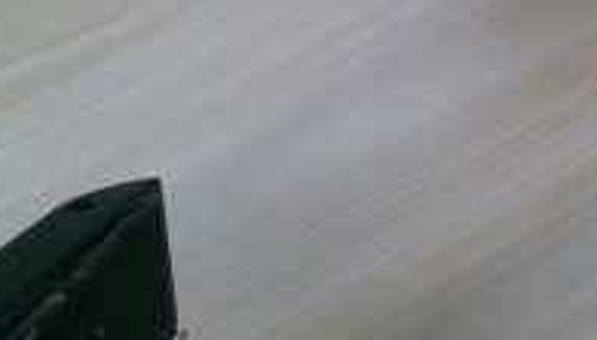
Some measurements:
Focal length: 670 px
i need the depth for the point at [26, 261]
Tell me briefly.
Around 7.5 centimeters.

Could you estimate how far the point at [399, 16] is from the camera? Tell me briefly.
Its depth is about 18.0 centimeters.

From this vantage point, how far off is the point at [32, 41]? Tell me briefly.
Its depth is about 18.8 centimeters.

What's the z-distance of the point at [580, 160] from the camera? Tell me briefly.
Somewhere near 16.2 centimeters.

